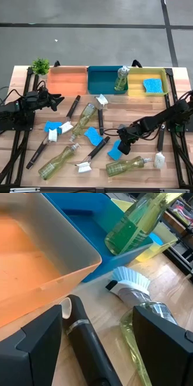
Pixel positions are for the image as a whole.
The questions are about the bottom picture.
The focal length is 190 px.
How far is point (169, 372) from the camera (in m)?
0.071
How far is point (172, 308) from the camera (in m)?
0.434
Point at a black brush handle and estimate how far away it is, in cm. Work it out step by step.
Location: (91, 346)
Opposite edges: (74, 351), (98, 339)
Size in pixels = sqrt((98 - 74)**2 + (351 - 339)**2) = 27 px
Physical size ~ 3.0 cm
Depth = focal length * physical size / size in pixels = 190 * 3.0 / 27 = 21.1 cm
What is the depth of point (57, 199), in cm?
37.4
